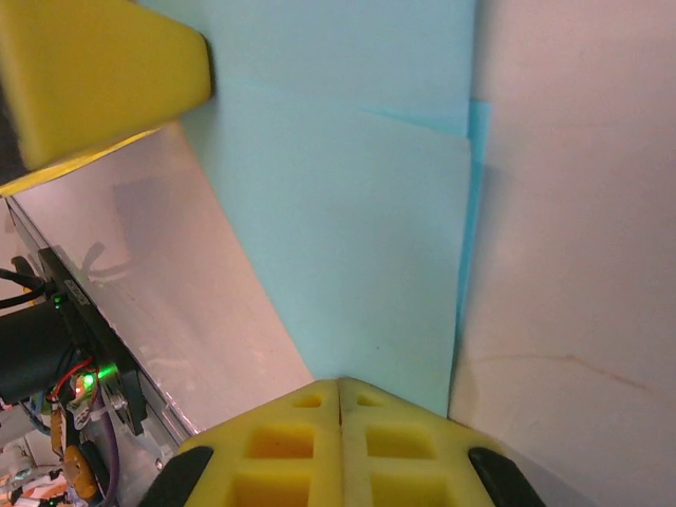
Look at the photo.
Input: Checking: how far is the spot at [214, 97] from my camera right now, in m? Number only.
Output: 0.095
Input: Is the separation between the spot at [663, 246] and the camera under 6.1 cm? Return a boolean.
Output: True
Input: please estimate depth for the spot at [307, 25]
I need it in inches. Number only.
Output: 2.7
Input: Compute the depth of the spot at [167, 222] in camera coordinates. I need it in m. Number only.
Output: 0.141
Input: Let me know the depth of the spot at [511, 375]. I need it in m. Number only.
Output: 0.061
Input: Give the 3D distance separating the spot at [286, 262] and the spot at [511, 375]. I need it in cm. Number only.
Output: 5.3
